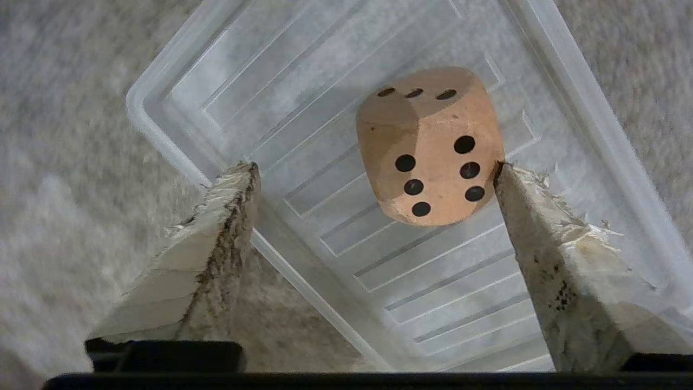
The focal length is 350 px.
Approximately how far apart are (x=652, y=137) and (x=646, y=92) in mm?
20

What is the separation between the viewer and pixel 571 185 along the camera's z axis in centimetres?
16.4

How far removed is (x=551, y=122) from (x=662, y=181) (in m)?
0.056

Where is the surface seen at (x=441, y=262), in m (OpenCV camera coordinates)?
(0.053, 0.037, 0.197)

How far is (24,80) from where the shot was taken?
0.666 feet

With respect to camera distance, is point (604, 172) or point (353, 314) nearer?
point (604, 172)

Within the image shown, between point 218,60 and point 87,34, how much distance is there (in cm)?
7.6

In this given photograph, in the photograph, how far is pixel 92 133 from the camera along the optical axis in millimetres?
209

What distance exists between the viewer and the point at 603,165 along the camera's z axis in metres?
0.156

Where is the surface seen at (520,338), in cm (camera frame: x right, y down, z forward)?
(10.5, 8.6, 21.1)

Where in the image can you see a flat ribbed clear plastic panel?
(227, 82)

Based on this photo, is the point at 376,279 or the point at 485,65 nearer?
the point at 485,65

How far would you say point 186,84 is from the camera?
0.181m

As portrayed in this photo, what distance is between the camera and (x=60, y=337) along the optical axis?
1.022ft

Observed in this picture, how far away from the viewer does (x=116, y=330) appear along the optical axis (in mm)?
64

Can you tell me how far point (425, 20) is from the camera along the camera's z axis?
0.147 m

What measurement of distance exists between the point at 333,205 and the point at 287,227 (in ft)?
0.106
